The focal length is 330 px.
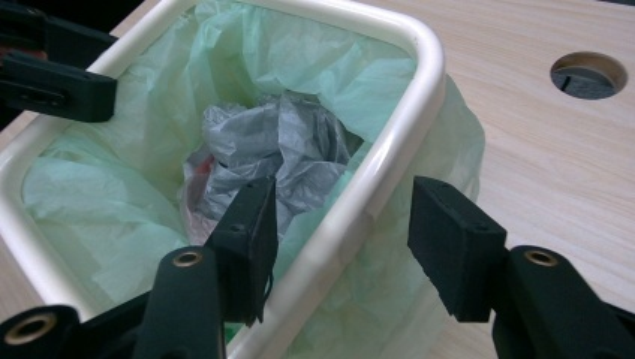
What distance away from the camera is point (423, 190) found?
85 millimetres

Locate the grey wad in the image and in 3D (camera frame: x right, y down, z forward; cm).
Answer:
[277, 147], at (-2.2, -1.8, 18.5)

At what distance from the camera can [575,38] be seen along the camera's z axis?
0.899ft

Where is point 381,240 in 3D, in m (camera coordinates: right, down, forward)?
(0.019, 0.018, 0.098)

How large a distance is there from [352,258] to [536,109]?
0.806 ft

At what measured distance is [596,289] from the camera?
0.192 metres

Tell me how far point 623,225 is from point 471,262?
21.2 cm

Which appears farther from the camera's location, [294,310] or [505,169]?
[505,169]

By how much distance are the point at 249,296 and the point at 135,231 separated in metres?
0.082

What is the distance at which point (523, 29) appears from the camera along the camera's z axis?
29.2 centimetres

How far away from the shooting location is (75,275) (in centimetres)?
10.2

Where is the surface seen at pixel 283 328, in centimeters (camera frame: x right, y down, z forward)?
(-0.8, 3.5, 7.7)

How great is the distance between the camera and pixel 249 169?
0.183 meters

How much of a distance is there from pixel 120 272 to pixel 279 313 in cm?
6.3

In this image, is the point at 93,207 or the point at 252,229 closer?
the point at 252,229

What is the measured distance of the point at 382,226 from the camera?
9.5 cm

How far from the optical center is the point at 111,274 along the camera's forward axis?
0.347ft

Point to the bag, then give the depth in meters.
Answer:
(135, 135), 0.171 meters

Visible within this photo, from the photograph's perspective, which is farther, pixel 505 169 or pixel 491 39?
pixel 491 39
